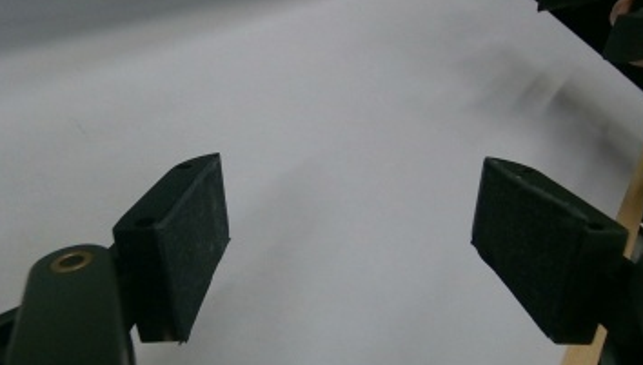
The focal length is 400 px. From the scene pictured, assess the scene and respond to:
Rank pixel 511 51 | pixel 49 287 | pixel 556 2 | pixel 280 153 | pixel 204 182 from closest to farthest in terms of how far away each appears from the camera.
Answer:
1. pixel 49 287
2. pixel 204 182
3. pixel 280 153
4. pixel 556 2
5. pixel 511 51

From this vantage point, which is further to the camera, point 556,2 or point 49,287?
point 556,2

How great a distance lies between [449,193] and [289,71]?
4.46 inches

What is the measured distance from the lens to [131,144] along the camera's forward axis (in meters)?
0.165

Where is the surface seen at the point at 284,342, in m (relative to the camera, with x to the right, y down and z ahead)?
(-0.014, 0.059, 0.143)

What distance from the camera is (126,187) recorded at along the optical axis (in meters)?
0.153

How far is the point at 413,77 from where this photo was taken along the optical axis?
0.268 m

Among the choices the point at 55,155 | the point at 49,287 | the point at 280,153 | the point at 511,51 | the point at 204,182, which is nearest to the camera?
the point at 49,287

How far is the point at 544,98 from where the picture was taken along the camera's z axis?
0.324 meters

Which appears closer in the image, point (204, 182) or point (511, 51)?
point (204, 182)

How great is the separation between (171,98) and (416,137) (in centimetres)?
13.8

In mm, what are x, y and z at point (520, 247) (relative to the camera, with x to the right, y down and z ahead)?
(46, 15, 90)

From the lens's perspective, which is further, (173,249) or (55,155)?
(55,155)

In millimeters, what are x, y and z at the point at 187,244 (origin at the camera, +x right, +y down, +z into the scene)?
(-28, 13, 83)

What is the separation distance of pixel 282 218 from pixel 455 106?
0.160 metres

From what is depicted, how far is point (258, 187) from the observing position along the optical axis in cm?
17.6

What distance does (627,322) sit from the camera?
6.8cm

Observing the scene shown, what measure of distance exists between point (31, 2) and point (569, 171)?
33.4 centimetres

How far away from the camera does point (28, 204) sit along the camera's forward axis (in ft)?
0.449

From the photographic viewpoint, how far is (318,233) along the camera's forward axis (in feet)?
0.573

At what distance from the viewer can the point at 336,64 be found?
245mm

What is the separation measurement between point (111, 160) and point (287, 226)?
0.248 ft

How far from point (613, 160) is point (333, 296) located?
28.3 cm
